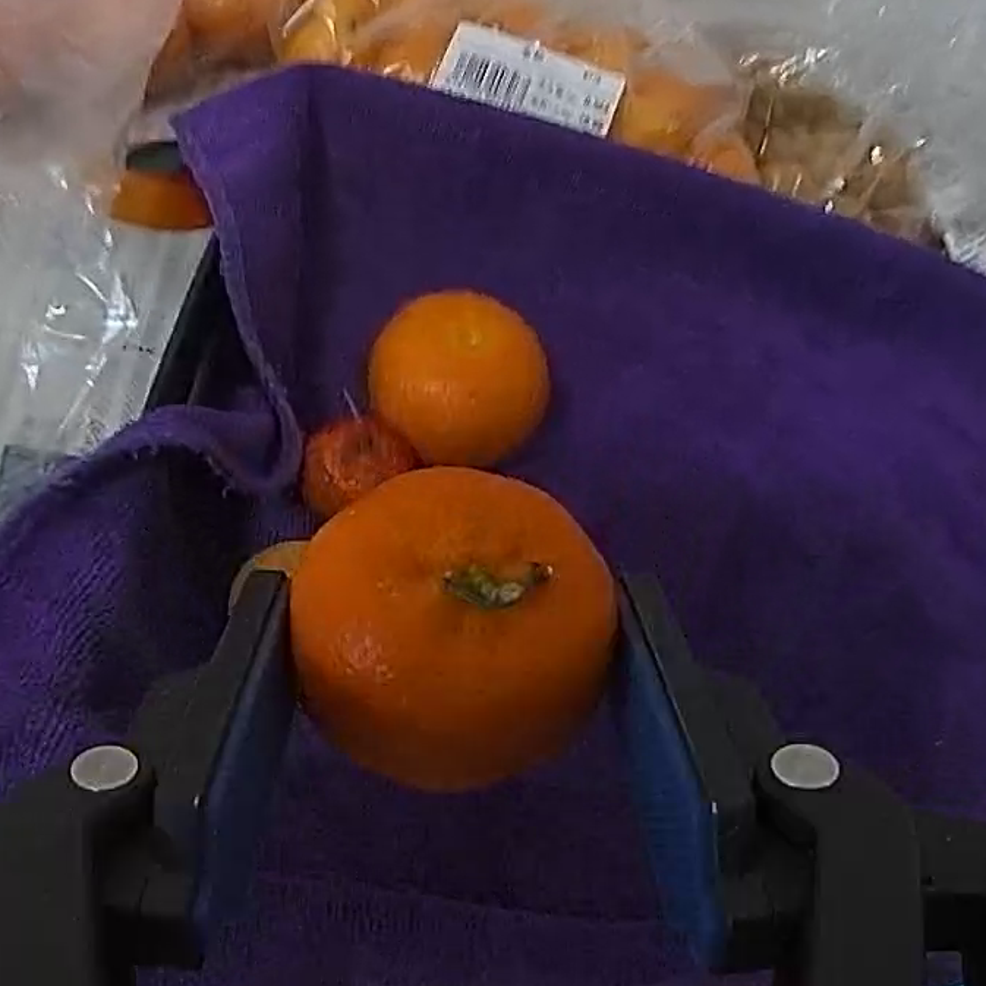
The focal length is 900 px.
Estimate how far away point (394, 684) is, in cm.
9.3
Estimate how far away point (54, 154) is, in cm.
18.9
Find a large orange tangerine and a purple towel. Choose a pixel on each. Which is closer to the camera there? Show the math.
Large orange tangerine: pixel (453, 621), depth ~ 9.5 cm
Purple towel: pixel (761, 406), depth ~ 24.0 cm
Compare the depths: 9.5 < 24.0
Closer: large orange tangerine
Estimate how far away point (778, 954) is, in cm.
6.0
